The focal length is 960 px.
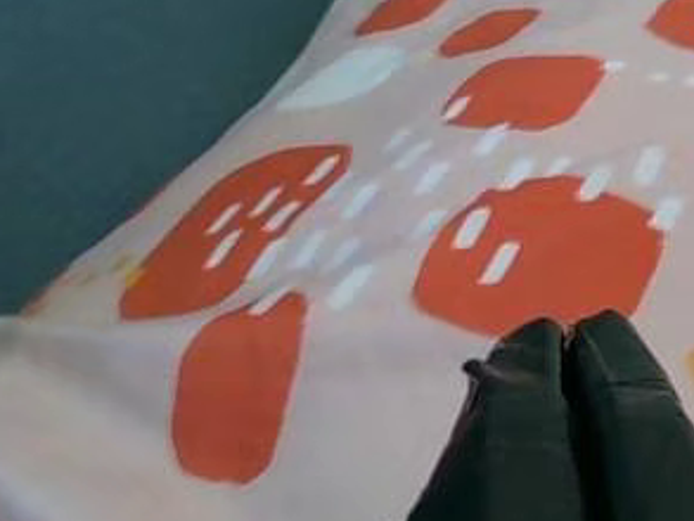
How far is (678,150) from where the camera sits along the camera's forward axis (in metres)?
0.29

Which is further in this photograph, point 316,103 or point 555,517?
point 316,103

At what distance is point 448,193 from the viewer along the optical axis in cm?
29.1

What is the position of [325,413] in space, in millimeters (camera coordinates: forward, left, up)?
(243, 5, -38)

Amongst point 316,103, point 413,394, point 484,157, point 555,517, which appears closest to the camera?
point 555,517

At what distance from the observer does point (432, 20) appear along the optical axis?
1.425 ft

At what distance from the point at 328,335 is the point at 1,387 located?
10.1cm

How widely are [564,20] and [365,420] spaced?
0.22 metres

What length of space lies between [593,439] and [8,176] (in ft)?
1.32

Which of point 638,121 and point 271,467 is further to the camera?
point 638,121

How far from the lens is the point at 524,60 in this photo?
356 millimetres

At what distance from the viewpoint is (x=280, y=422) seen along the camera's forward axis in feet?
0.82

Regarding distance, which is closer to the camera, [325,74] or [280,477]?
[280,477]

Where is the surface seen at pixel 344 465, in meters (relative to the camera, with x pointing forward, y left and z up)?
(0.232, 0.000, -0.049)

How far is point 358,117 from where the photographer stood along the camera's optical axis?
0.36m

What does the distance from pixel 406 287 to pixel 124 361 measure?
8.3 cm

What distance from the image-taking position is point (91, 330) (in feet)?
0.99

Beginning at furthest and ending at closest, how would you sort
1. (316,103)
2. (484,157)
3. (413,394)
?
(316,103), (484,157), (413,394)

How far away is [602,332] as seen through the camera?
9.4cm

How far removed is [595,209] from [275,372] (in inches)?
3.98

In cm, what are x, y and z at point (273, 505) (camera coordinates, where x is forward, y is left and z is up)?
(23.4, 1.7, -5.8)

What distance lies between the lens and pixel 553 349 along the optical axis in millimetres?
90

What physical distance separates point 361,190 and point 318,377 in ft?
0.27
